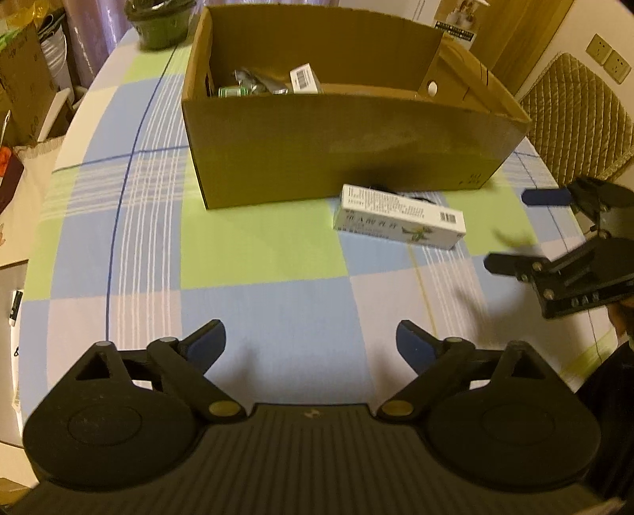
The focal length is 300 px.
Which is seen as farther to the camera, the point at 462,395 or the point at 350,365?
the point at 350,365

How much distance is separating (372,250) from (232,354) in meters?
0.168

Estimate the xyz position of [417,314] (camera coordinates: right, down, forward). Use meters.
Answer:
(0.102, 0.058, 0.274)

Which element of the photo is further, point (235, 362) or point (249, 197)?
point (249, 197)

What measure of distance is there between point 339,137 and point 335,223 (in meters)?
0.092

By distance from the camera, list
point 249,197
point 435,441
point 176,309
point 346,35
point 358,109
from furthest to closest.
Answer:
1. point 346,35
2. point 249,197
3. point 176,309
4. point 358,109
5. point 435,441

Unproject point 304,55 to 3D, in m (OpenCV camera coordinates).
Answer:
(-0.011, -0.285, 0.356)

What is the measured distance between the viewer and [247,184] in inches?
10.49

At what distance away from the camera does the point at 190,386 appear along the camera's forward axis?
0.069 metres

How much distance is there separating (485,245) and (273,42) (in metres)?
0.385

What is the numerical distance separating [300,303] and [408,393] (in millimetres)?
198

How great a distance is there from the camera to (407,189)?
333 millimetres

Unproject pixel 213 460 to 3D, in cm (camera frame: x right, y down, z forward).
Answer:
(-1.9, 3.9, 4.4)

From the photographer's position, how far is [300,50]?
13.63 inches

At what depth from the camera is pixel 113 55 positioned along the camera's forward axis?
401 millimetres

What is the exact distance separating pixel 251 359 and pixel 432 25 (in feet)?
2.401

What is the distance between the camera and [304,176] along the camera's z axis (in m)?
0.273

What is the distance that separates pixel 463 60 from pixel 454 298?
0.333m

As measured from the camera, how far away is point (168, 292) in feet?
0.807

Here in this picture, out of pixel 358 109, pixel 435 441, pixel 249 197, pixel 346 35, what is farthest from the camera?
pixel 346 35

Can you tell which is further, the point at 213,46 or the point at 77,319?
the point at 213,46

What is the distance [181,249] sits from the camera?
26.6cm

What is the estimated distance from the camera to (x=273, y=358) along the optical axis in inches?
9.33
